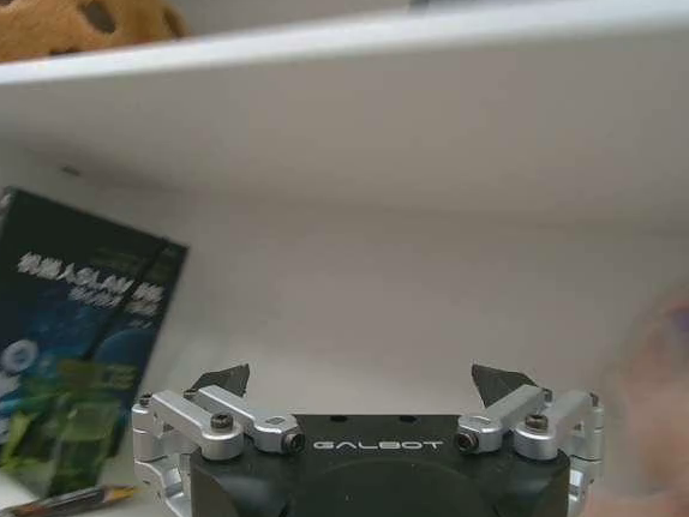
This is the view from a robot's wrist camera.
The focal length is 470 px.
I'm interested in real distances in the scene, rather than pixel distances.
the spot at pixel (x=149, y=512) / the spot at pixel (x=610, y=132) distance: 46.6 cm
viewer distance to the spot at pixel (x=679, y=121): 22.8 cm
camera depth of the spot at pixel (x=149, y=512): 41.7 cm
